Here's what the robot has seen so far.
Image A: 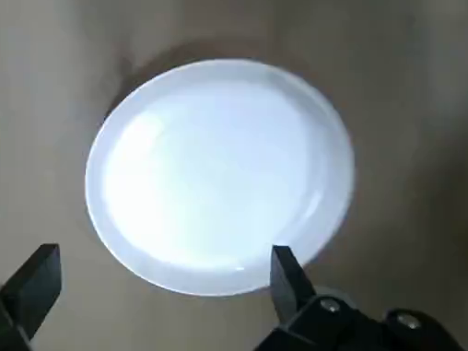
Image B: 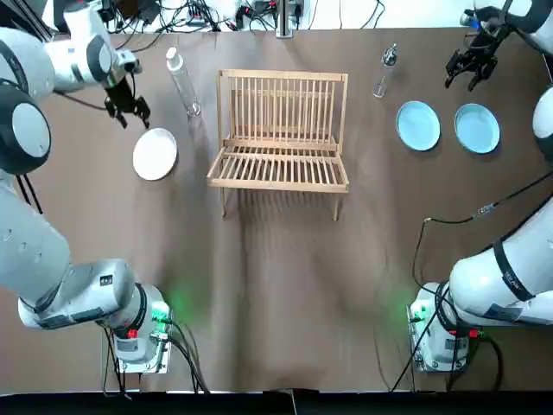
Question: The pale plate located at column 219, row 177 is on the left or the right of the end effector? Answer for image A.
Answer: Going by the photo, right.

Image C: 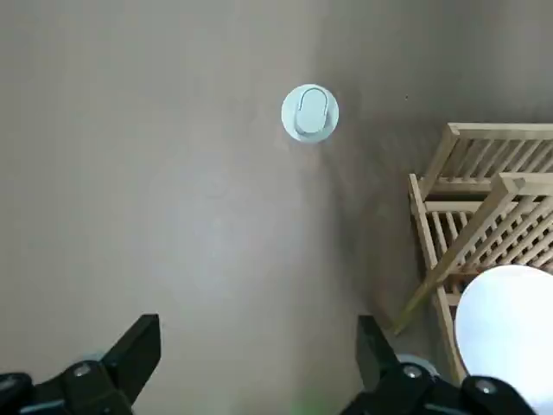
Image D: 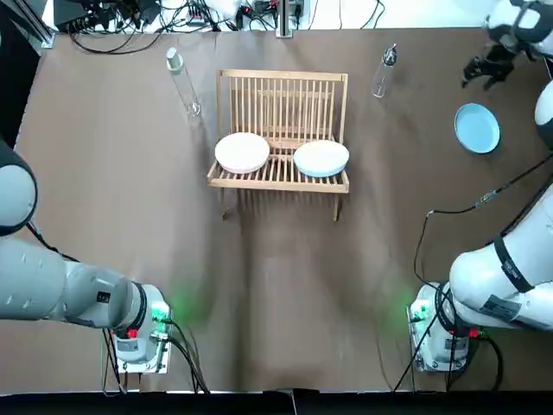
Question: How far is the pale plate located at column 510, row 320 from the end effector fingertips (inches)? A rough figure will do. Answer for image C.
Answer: About 17 in.

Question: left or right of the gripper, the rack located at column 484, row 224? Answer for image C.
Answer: The answer is right.

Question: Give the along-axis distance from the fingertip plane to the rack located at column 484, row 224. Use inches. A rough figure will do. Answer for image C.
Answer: Estimated 8 in.

